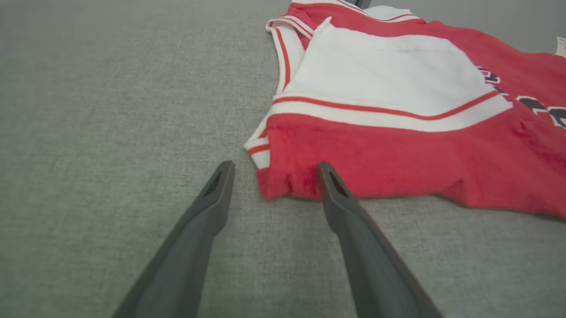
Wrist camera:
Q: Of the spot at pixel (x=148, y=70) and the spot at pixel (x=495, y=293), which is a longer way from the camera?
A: the spot at pixel (x=148, y=70)
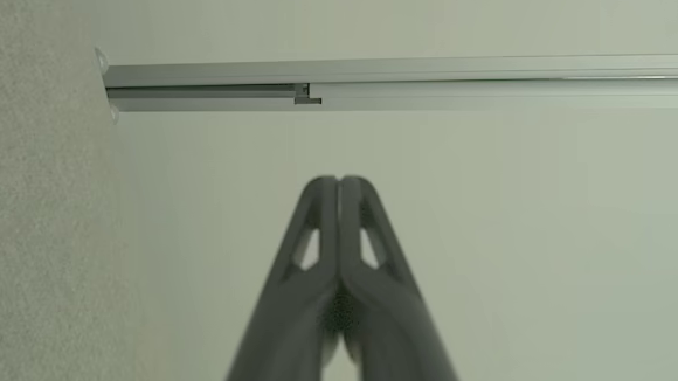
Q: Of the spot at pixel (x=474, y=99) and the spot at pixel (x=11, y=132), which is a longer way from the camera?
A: the spot at pixel (x=474, y=99)
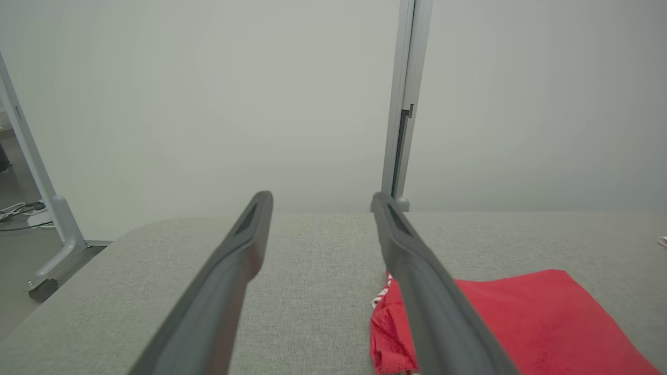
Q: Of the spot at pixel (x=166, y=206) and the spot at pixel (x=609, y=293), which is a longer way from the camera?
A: the spot at pixel (x=166, y=206)
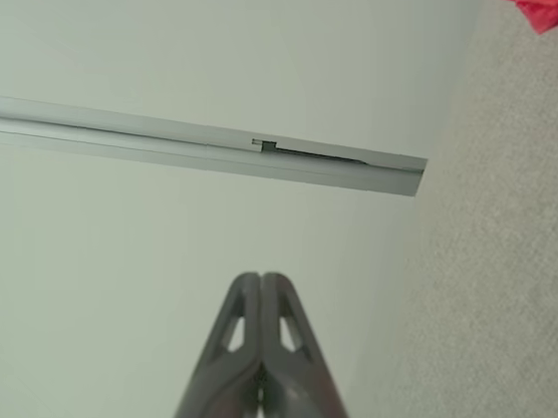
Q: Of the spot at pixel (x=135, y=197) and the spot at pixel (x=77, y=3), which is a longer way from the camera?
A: the spot at pixel (x=135, y=197)
